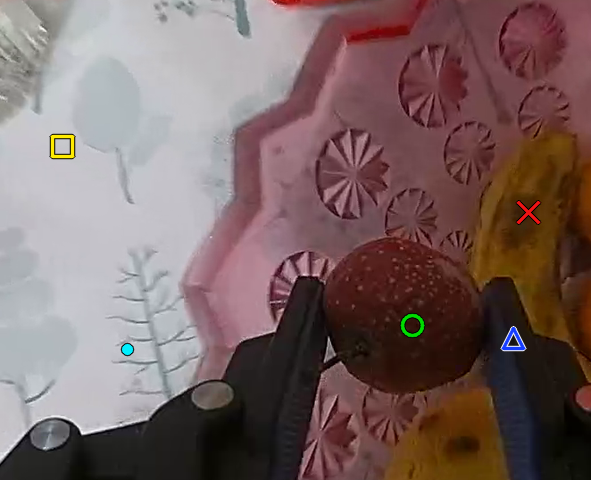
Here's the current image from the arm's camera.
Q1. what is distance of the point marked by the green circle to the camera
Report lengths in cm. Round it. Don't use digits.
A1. ten centimetres

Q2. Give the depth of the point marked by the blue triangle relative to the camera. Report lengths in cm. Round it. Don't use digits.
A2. nine centimetres

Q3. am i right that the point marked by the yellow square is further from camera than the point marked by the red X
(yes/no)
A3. yes

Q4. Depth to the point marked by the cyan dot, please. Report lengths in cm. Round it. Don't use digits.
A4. twenty-two centimetres

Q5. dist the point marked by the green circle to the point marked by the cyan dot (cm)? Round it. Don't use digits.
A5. fifteen centimetres

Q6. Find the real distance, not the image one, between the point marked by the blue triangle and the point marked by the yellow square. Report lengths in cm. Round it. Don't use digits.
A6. twenty-three centimetres

